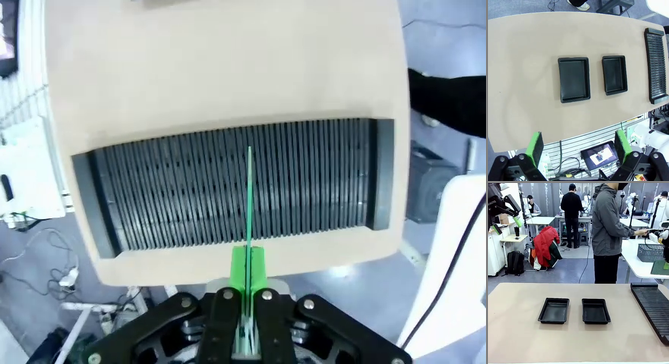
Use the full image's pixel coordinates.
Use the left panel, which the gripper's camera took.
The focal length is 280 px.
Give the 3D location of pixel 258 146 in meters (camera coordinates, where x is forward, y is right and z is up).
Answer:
(0.380, 0.023, 0.061)

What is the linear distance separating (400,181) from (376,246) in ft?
0.426

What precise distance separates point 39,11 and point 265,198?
67.2 cm

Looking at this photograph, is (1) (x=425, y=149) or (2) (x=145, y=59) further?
(1) (x=425, y=149)

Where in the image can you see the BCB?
(249,190)

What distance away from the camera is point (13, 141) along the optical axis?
48.0cm

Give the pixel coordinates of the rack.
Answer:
[168, 190]

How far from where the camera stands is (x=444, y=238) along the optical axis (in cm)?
47.4

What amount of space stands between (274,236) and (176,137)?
215 millimetres

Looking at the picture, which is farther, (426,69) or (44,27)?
(426,69)

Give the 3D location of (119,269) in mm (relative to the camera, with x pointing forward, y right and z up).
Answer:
(464, -233, -150)

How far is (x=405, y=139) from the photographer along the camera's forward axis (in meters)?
0.398

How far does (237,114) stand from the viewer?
38.3 centimetres

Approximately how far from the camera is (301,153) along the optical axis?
0.381m

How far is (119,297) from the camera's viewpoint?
157.3cm

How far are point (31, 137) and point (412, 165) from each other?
1295mm

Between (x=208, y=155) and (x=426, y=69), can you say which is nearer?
(x=208, y=155)

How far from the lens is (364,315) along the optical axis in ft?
5.580

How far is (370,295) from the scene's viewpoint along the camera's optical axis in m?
1.636
